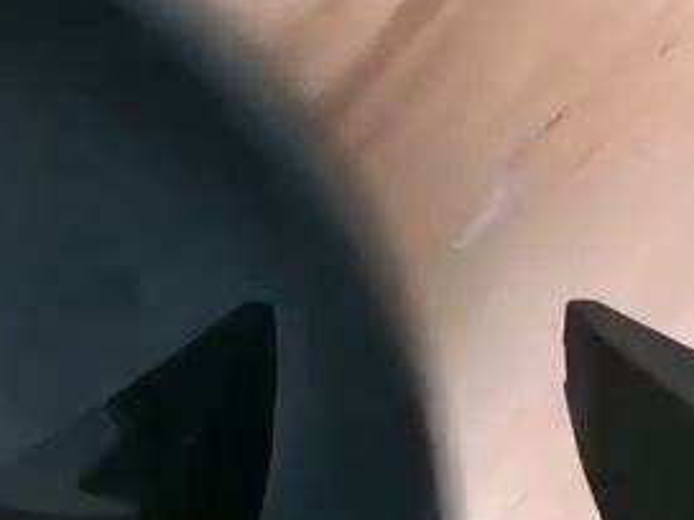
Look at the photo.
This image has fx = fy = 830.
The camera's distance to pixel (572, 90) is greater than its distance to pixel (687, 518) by 6 centimetres.
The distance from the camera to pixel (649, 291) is 15 centimetres.
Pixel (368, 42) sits 14 centimetres from the camera.
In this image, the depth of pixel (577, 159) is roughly 14 centimetres.
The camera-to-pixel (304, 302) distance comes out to 16 centimetres.
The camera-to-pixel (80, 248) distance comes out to 16 centimetres.
